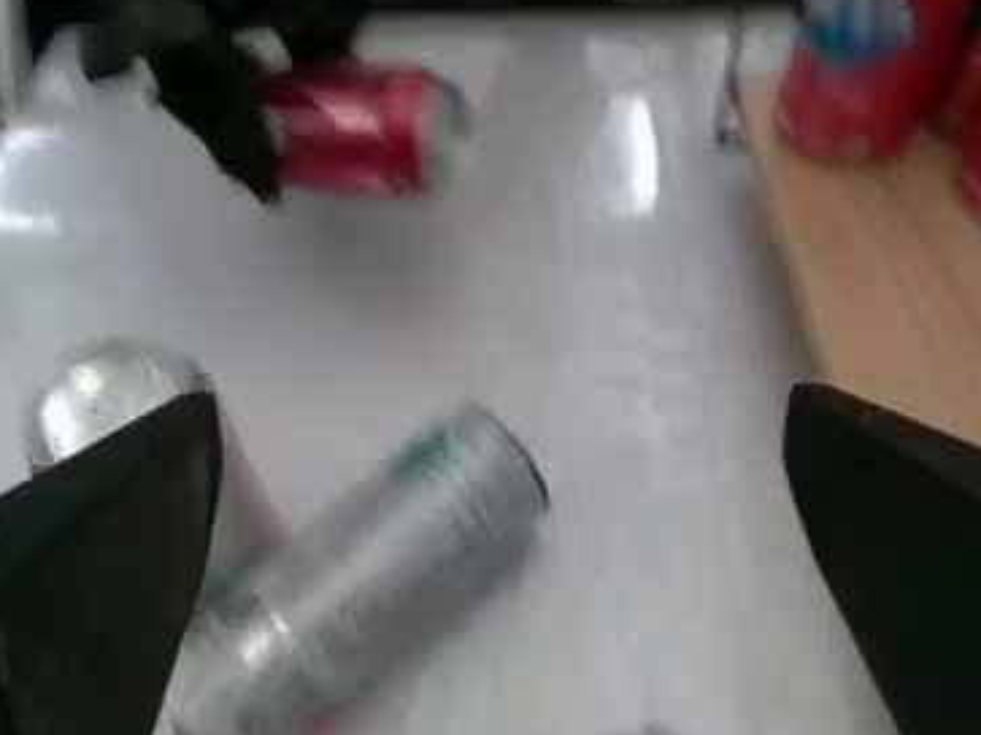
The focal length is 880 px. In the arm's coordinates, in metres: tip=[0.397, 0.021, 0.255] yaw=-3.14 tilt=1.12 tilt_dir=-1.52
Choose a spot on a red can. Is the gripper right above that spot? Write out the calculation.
Red can: at (363, 120)
Going straight down, the gripper lands: below the picture
Error right in the picture ≈ -0.045 m
Error up in the picture ≈ 0.229 m
Picture right, in the arm's axes = (cos(yaw), sin(yaw)) = (cos(-3.14), sin(-3.14)) = (-1.000, -0.002)
Picture up, in the arm's axes = (-sin(yaw), cos(yaw)) = (0.002, -1.000)
Move = error right × picture right + error up × picture up = -0.045 × (-1.000, -0.002) + 0.229 × (0.002, -1.000) = (0.045, -0.229) m
Goal = tip + move = (0.397, 0.021) + (0.045, -0.229) = (0.442, -0.208) m
Length of the move = √(0.045² + (-0.229)²) = 0.233 m
Lined up (within 0.02 m)? 0.233 ≥ 0.02, so no
